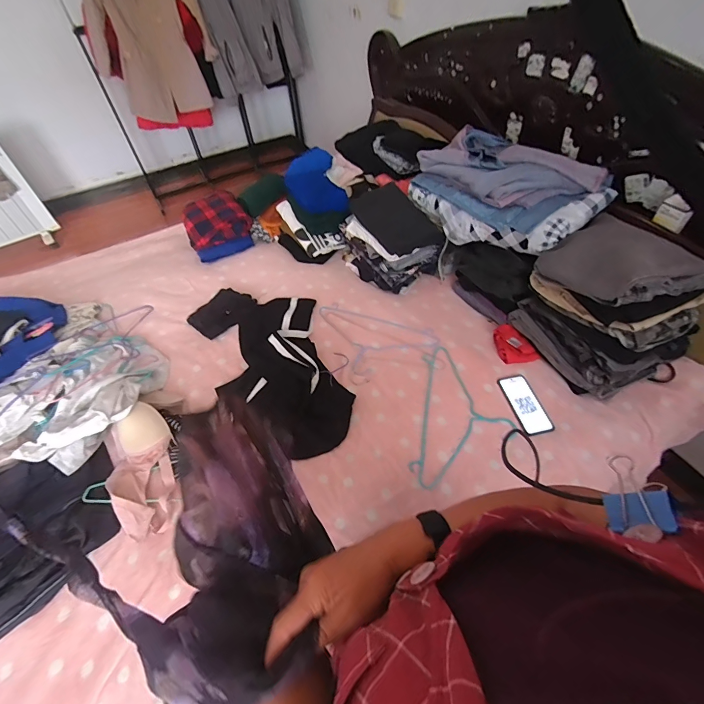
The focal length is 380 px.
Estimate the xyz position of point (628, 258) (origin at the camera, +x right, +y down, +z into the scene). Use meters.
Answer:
(0.576, -0.195, 0.789)

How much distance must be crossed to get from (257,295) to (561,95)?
112.2cm

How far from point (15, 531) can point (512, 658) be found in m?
0.896

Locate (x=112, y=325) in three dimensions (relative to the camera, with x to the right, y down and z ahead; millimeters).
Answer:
(-781, -87, 1234)

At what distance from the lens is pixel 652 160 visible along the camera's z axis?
101.8cm

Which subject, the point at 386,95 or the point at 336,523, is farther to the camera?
the point at 386,95

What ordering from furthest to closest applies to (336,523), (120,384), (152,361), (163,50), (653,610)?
1. (163,50)
2. (152,361)
3. (120,384)
4. (336,523)
5. (653,610)

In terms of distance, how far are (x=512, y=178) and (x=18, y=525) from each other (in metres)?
1.357

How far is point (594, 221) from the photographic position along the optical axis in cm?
107.7

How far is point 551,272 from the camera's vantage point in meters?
0.901

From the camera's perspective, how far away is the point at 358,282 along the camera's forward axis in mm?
1342

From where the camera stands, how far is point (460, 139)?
1.193 m

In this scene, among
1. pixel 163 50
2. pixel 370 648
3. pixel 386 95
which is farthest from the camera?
pixel 163 50

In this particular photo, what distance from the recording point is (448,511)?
1.349 ft

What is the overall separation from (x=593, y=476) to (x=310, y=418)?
0.661 meters

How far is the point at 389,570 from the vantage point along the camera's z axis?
355 mm

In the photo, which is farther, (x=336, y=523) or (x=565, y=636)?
(x=336, y=523)

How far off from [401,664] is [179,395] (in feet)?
3.047

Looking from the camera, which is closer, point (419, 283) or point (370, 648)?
point (370, 648)

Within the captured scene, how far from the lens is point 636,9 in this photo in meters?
0.872

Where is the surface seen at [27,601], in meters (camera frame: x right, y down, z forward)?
(-0.626, 0.482, 0.731)

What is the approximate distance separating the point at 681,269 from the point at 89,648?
1.395m

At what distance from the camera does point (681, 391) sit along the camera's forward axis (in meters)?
0.944
